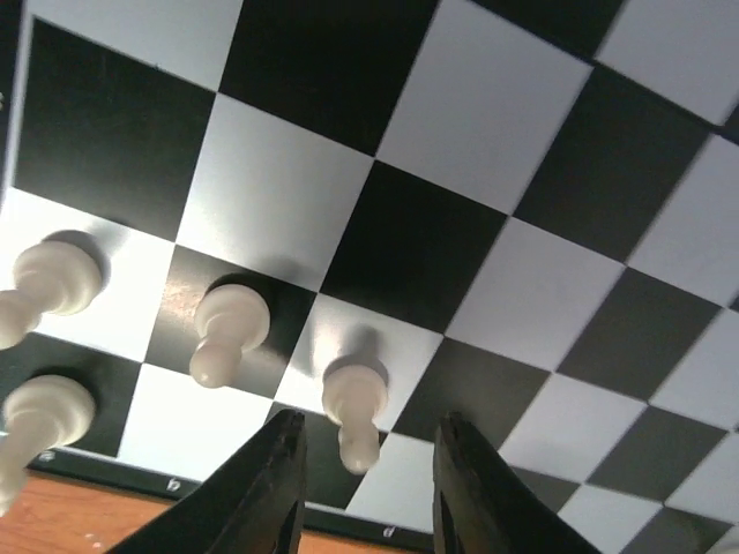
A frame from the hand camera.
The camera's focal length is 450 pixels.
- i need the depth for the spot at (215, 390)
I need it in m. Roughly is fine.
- Close to 0.11 meters.
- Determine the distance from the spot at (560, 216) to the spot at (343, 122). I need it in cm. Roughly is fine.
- Estimated: 5 centimeters.
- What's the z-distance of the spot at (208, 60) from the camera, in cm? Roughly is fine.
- About 8 centimeters from the camera.
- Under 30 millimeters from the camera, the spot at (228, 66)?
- No
